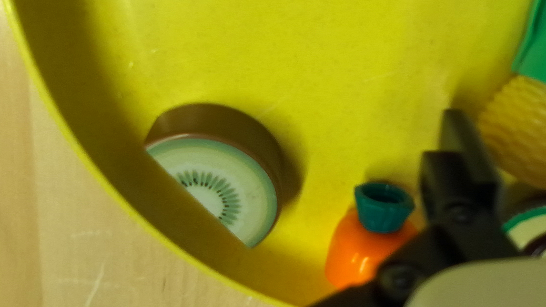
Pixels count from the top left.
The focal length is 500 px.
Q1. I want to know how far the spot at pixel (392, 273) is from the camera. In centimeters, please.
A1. 9.8 centimeters

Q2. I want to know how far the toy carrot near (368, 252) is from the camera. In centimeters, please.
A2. 16.5 centimeters

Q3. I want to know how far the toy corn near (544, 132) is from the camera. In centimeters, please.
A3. 13.7 centimeters

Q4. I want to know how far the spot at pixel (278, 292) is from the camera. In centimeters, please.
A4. 18.7 centimeters

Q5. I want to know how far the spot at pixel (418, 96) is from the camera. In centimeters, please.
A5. 16.5 centimeters

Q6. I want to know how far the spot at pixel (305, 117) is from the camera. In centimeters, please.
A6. 17.0 centimeters

